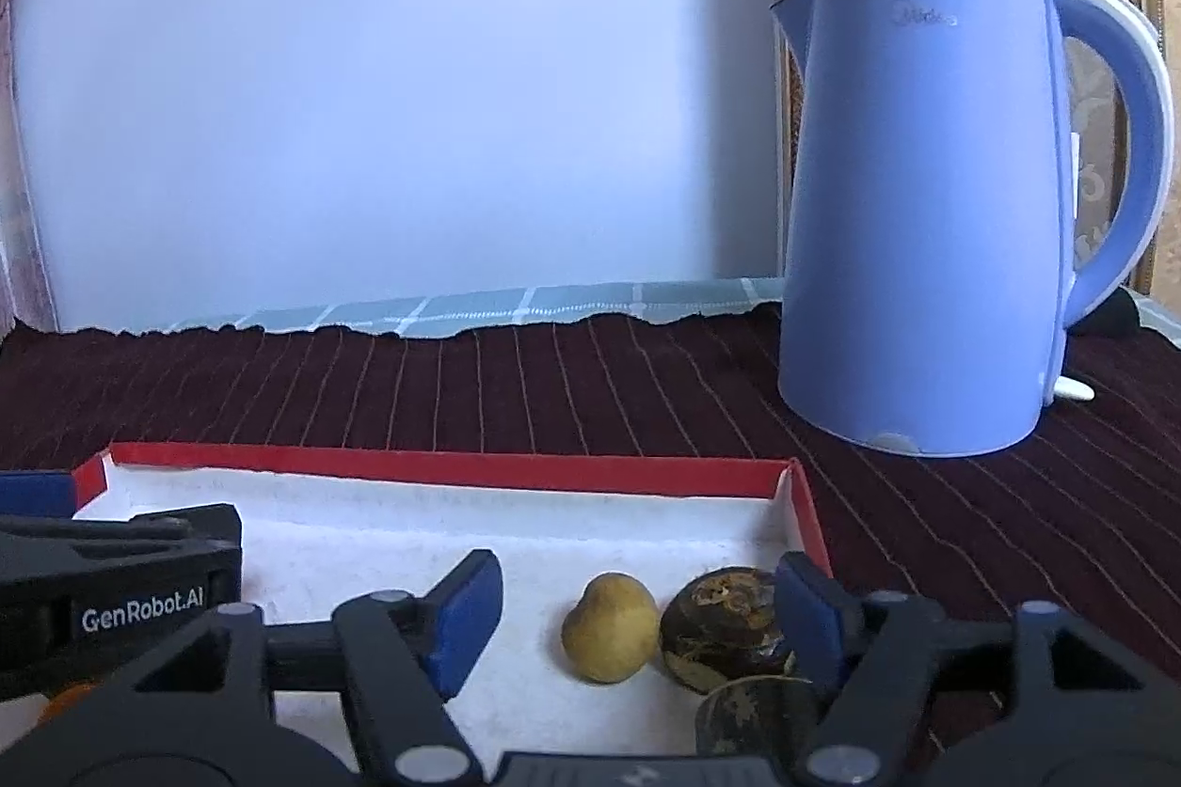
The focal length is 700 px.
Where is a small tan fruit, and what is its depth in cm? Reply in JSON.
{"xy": [607, 629], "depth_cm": 18.7}
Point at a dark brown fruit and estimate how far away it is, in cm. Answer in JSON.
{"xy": [729, 629], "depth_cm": 18.6}
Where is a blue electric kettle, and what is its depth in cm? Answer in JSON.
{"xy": [936, 201], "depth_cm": 28.2}
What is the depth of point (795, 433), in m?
0.344
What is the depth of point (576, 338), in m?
0.463
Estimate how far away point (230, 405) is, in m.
0.397
